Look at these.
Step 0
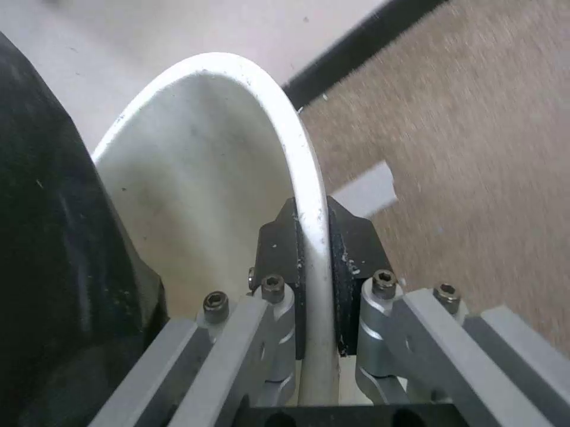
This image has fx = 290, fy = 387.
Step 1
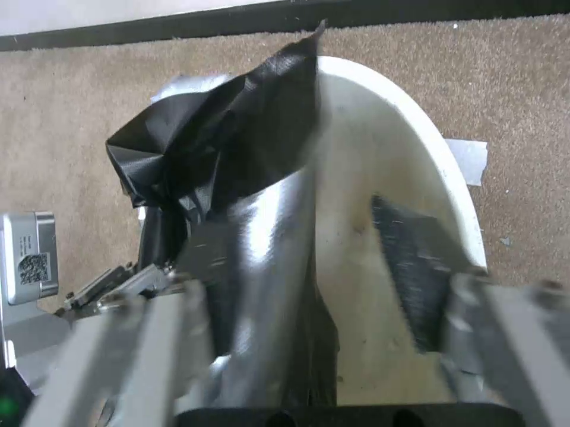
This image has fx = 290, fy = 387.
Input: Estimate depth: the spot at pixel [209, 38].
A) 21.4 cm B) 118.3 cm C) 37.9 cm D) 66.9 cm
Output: D
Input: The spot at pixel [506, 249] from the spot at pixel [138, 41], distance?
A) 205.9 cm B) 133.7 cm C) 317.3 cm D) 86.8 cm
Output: D
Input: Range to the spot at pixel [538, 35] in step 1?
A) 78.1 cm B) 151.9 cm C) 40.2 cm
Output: C
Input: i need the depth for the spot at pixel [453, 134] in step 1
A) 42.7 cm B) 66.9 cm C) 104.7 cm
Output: A
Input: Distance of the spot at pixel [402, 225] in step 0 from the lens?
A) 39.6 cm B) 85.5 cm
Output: A
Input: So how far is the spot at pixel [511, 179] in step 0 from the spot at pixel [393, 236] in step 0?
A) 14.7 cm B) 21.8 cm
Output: A
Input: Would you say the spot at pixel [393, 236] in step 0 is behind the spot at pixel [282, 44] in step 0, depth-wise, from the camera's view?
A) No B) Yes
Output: A
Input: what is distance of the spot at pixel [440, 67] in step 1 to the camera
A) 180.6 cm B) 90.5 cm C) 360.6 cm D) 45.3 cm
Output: D
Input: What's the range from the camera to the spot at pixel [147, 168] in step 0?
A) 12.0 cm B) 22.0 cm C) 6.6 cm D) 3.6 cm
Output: B
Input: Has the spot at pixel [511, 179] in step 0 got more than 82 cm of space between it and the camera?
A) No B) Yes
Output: A
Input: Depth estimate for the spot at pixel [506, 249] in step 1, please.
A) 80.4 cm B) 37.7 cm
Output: B
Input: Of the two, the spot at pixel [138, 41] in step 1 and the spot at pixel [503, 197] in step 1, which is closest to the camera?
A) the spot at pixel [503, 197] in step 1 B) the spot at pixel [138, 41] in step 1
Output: A
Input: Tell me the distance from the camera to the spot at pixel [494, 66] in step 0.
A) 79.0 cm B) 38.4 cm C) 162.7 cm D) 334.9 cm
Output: B
